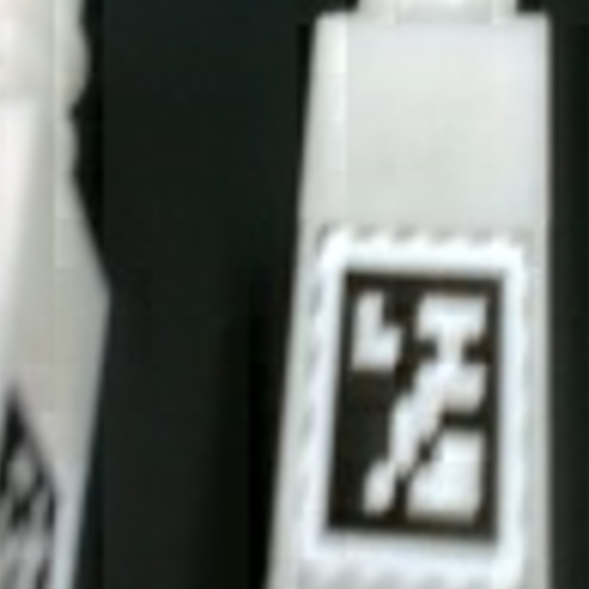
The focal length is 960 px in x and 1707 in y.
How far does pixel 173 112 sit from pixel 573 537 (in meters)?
0.077

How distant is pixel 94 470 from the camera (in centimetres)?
14.5

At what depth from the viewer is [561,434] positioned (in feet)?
0.450

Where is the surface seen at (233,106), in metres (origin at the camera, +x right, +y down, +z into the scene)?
(-0.010, -0.018, 0.163)

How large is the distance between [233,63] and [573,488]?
2.76 inches

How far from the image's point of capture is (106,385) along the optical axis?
5.85 inches

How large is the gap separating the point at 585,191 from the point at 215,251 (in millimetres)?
59

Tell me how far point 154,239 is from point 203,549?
0.032m

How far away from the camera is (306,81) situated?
16.3 cm

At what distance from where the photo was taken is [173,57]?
0.167 metres

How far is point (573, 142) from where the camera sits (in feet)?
0.500

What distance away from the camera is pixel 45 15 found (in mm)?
142

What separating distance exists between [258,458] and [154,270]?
0.026 meters

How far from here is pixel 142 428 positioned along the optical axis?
14.6 centimetres

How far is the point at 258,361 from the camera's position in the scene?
0.482ft

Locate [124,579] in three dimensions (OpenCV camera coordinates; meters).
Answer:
(-0.024, 0.023, 0.138)

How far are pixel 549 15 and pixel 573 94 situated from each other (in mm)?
10

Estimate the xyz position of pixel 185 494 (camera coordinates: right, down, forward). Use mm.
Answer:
(-16, 17, 141)
